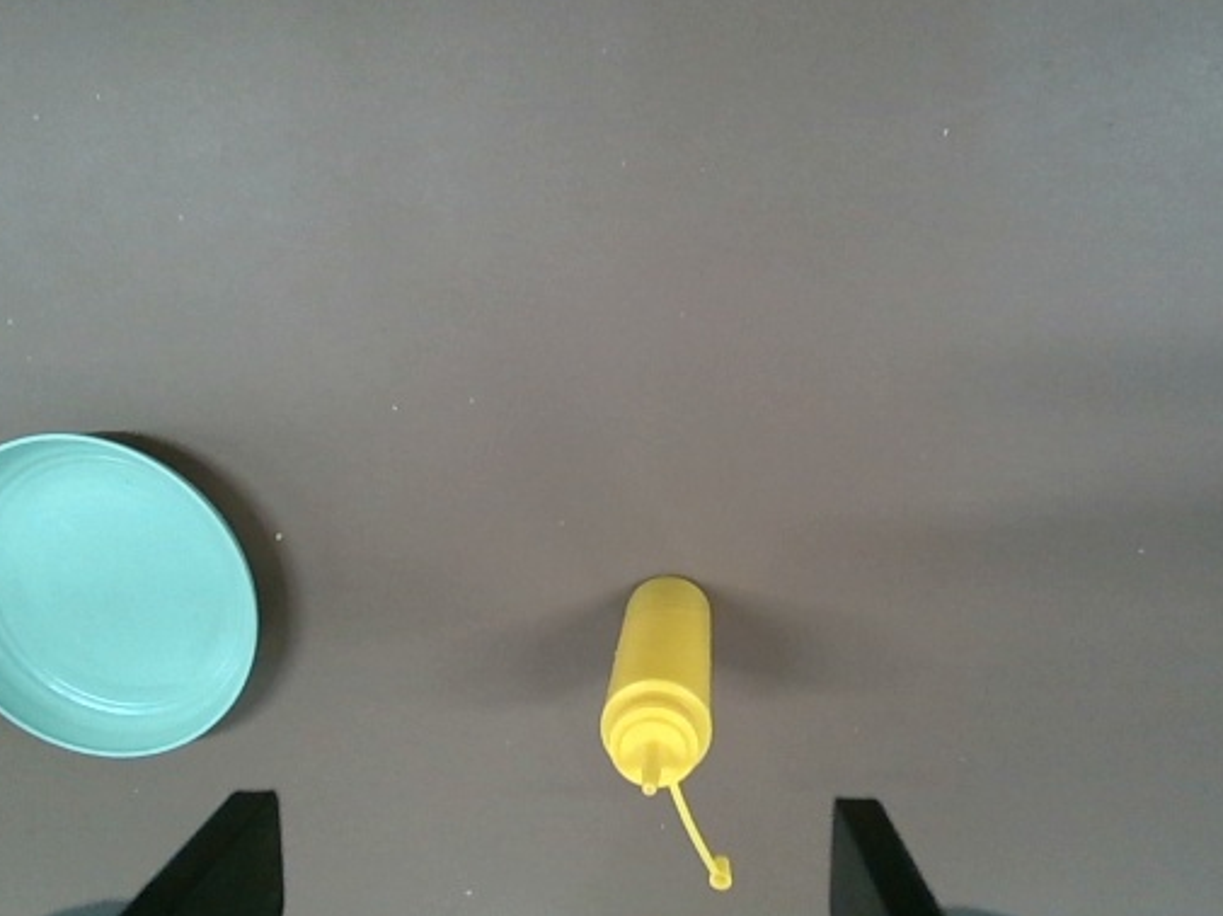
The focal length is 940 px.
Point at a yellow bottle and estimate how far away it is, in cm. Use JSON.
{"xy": [659, 679], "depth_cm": 40.4}
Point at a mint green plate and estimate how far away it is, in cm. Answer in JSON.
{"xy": [88, 594], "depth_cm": 55.7}
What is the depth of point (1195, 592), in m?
0.506
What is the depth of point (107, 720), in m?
0.569
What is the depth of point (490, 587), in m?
0.540
